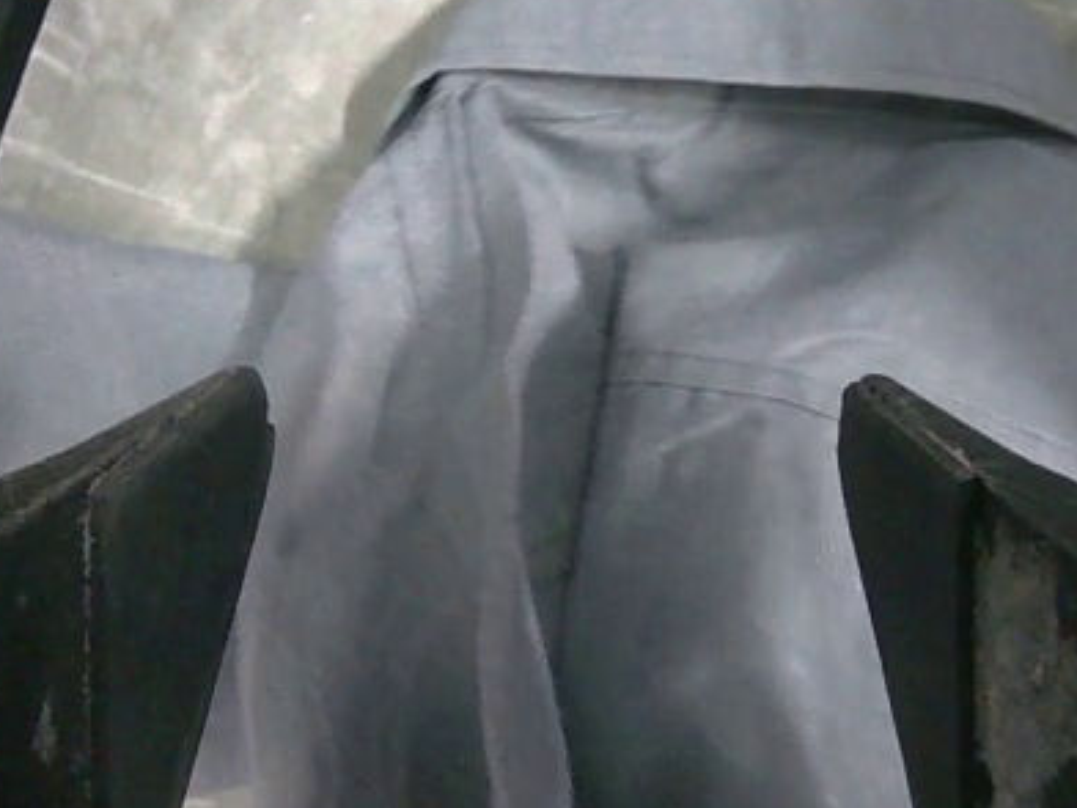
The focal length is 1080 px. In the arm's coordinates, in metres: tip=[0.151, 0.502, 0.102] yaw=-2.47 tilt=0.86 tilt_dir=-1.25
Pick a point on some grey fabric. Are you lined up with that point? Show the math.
Grey fabric: pixel (559, 666)
Where the gripper would land if it went straight down: (438, 309)
Gap right in the image ≈ 0.013 m
Gap up in the image ≈ -0.062 m
Image right, in the arm's axes = (cos(yaw), sin(yaw)) = (cos(-2.47), sin(-2.47)) = (-0.783, -0.622)
Image up, in the arm's axes = (-sin(yaw), cos(yaw)) = (0.622, -0.783)
Move = gap right × image right + gap up × image up = 0.013 × (-0.783, -0.622) + (-0.062) × (0.622, -0.783) = (-0.049, 0.040) m
Target = tip + move = (0.151, 0.502) + (-0.049, 0.040) = (0.102, 0.542) m
Distance to move = √((-0.049)² + 0.040²) = 0.063 m
Lined up (within 0.02 m)? 0.063 ≥ 0.02, so no
